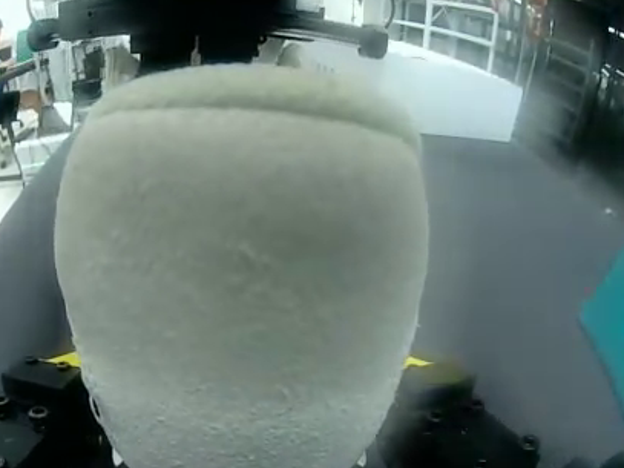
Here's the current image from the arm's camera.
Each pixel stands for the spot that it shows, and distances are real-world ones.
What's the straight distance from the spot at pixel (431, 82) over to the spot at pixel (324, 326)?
39.0 cm

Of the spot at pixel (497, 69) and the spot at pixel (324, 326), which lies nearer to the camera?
the spot at pixel (324, 326)

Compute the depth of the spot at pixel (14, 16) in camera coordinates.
126.3 cm

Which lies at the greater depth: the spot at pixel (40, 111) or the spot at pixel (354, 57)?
the spot at pixel (40, 111)

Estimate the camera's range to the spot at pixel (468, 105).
39.2 cm

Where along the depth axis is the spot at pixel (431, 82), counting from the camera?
35.1 cm

